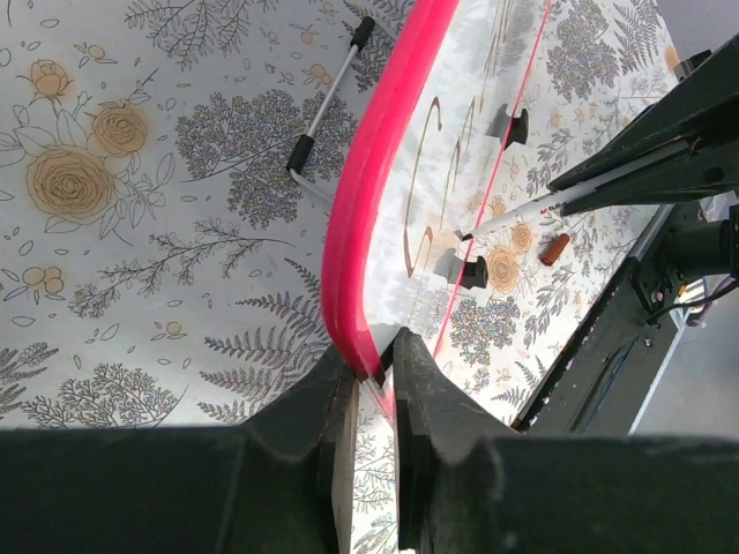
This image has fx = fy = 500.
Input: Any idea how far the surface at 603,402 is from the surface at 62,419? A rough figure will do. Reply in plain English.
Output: Looks like 47 cm.
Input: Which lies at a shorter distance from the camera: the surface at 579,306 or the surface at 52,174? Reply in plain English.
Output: It's the surface at 52,174.
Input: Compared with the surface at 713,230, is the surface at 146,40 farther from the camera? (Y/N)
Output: N
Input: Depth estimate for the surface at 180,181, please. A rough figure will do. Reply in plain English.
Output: Around 30 cm.
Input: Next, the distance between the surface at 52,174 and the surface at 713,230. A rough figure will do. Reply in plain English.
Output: My estimate is 62 cm.
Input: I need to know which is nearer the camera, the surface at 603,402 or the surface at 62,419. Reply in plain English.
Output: Looks like the surface at 62,419.
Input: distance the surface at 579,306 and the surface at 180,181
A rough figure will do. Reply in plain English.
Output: The distance is about 39 cm.
